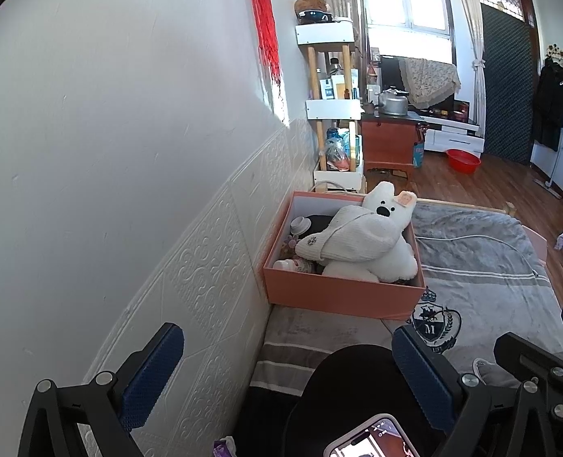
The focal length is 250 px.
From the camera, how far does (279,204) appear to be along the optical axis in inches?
24.66

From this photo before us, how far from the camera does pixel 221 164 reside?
1.153 ft

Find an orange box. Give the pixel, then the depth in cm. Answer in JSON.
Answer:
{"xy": [337, 292], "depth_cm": 48.8}

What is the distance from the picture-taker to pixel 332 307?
20.55 inches

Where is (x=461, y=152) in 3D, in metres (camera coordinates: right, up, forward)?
(1.766, 0.799, 1.952)

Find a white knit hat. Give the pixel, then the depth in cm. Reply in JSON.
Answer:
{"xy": [346, 237], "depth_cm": 48.3}

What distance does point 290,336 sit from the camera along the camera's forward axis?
501mm

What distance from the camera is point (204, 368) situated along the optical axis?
30.9 centimetres

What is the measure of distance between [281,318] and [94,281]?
1.461 feet

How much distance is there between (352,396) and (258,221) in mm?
359

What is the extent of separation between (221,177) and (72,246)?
0.239m

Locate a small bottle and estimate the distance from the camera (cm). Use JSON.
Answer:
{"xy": [296, 265], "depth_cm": 51.9}

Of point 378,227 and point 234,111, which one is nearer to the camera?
point 234,111

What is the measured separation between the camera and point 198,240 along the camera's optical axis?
0.305 m

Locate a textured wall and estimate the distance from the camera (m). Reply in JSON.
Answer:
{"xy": [162, 220], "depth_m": 0.243}

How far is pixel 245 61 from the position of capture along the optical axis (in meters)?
0.389

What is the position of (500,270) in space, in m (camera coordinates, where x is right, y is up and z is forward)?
(0.661, -0.108, 0.540)

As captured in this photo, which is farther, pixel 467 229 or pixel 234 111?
pixel 467 229

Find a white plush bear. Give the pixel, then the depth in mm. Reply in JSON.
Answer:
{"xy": [382, 237], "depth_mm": 460}

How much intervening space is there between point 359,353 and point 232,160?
1.078ft

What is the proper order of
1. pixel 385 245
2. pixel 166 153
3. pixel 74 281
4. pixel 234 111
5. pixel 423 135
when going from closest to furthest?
1. pixel 74 281
2. pixel 166 153
3. pixel 234 111
4. pixel 385 245
5. pixel 423 135

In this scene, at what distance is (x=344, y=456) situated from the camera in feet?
0.481

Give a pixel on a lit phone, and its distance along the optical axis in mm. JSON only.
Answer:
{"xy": [374, 456], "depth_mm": 141}
